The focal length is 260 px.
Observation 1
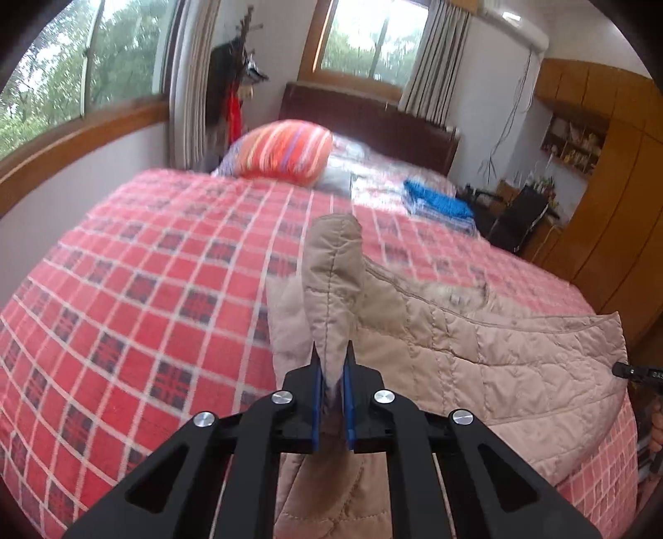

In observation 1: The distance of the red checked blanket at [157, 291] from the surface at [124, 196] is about 36.1 centimetres.
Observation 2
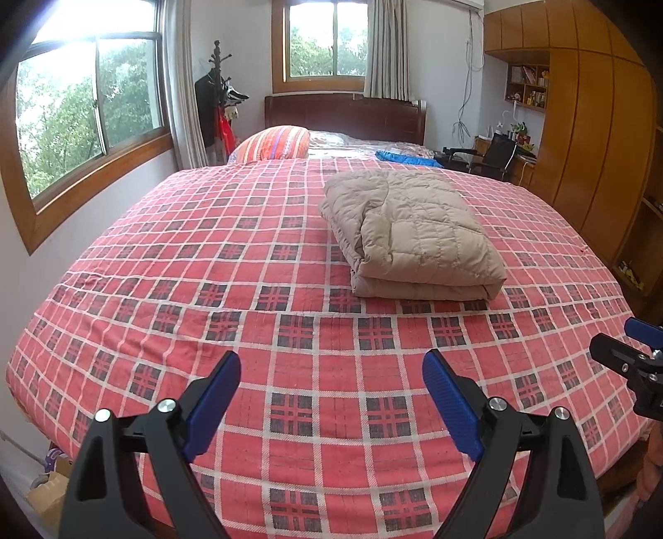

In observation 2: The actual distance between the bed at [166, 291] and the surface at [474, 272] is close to 40.6 centimetres.
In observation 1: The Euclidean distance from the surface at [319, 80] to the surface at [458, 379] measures 279.3 centimetres.
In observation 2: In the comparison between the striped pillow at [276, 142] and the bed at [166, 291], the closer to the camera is the bed.
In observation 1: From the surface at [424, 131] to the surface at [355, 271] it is 260.8 centimetres.
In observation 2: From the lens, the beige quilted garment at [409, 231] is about 29.8 centimetres away.
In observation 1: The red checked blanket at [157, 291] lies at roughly 27.2 centimetres from the camera.
